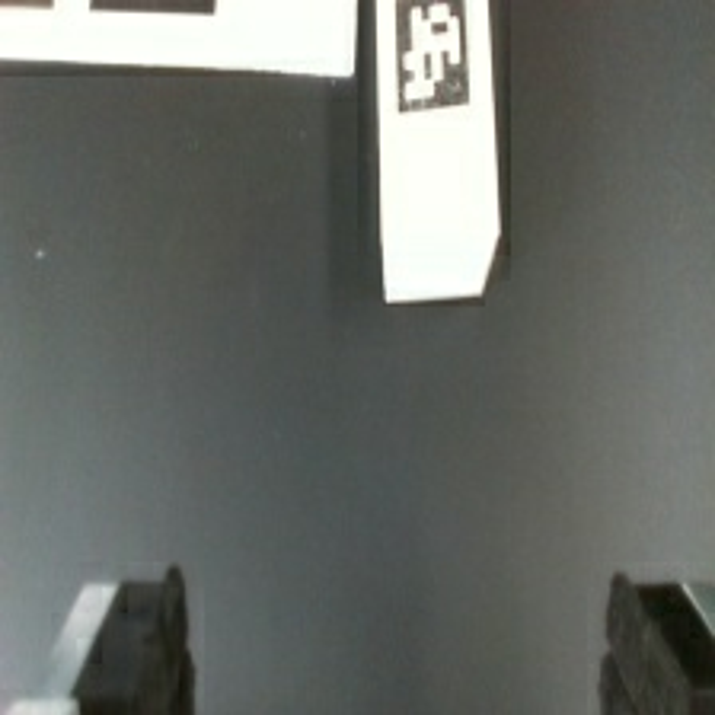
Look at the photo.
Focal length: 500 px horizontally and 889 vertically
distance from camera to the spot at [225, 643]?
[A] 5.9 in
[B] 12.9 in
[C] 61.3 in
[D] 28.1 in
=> A
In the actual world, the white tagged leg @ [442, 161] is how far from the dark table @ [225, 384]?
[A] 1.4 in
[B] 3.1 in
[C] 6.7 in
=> B
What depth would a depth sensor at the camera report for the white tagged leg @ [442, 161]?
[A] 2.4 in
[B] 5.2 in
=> B
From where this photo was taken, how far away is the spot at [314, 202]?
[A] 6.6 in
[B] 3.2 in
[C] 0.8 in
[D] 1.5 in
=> A
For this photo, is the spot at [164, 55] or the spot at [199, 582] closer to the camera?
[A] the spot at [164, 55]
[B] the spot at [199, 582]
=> B
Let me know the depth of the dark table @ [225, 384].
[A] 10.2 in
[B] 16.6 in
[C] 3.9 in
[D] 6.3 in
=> D
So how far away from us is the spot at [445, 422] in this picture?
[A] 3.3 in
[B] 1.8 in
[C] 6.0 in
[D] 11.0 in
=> C
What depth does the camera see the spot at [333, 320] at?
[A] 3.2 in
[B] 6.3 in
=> B
